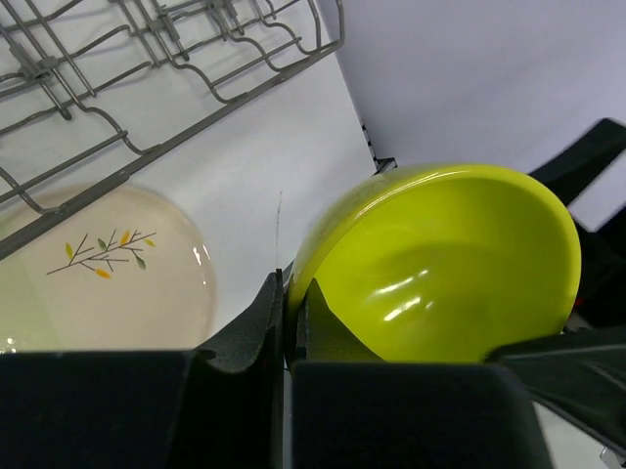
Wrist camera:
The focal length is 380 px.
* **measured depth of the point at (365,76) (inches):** 24
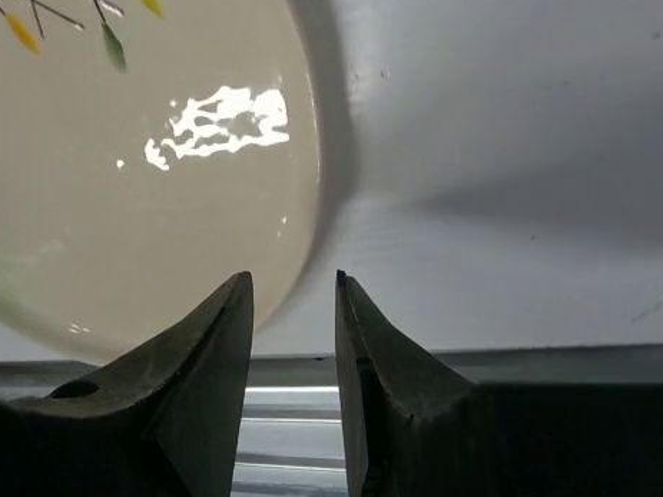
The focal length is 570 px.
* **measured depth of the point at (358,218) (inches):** 7
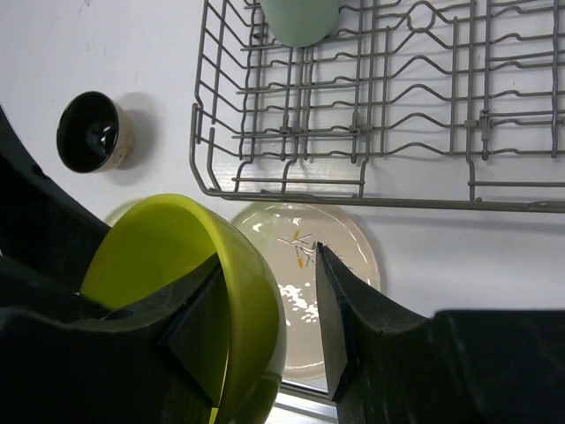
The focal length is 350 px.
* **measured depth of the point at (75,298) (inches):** 5
